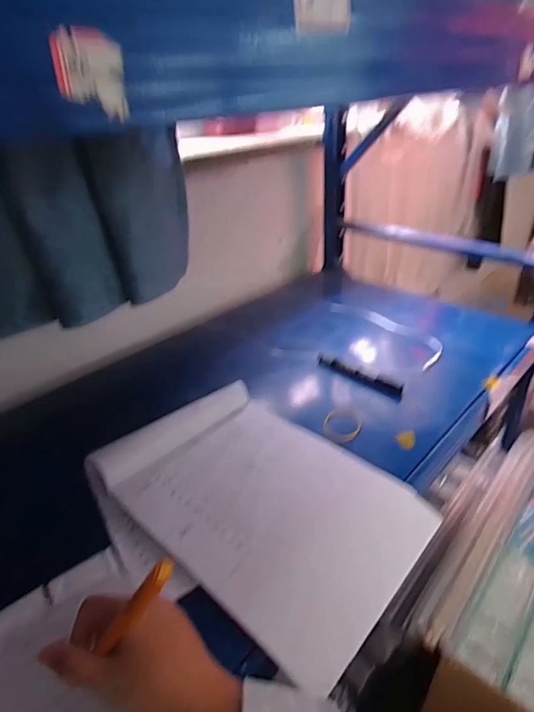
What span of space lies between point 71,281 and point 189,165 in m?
0.262

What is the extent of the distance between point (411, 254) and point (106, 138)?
38.73 inches

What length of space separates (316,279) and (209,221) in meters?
0.360

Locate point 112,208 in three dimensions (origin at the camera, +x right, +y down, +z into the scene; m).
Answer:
(-0.220, -0.211, 0.627)

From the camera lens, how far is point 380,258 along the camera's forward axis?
1218 mm

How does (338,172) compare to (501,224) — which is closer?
(338,172)

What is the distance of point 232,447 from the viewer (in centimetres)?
53.8

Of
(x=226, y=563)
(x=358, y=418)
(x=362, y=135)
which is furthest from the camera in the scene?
(x=362, y=135)

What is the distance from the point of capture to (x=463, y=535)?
713mm

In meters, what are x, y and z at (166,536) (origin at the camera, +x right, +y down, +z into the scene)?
(-0.100, 0.178, 0.440)

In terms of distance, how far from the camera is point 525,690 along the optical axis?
531mm

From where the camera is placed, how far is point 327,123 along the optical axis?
0.892m

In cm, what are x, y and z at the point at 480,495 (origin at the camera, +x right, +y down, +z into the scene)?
(39.2, 25.4, 80.0)

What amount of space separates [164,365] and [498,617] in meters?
0.595

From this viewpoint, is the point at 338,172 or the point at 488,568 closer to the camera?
the point at 488,568

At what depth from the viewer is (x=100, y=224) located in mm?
625

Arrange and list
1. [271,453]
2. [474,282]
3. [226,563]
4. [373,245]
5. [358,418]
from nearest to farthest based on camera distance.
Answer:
1. [226,563]
2. [271,453]
3. [358,418]
4. [373,245]
5. [474,282]

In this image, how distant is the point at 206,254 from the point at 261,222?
0.165m

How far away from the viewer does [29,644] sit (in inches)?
14.37

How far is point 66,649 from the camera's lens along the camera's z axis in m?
0.319

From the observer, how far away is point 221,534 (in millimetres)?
435

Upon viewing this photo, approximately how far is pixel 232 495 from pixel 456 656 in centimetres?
37.4

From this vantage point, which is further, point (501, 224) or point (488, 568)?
point (501, 224)
